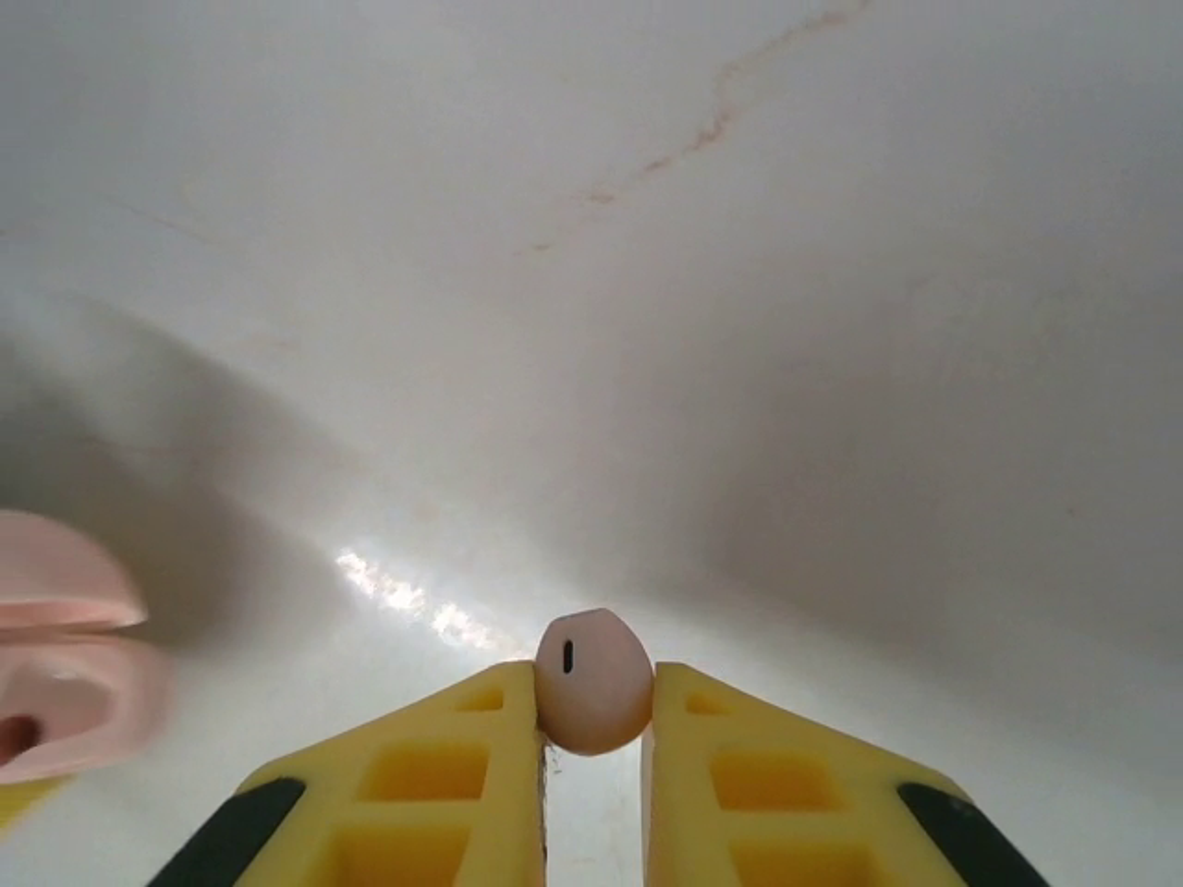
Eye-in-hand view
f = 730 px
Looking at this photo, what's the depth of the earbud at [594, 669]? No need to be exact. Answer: Maybe 8cm.
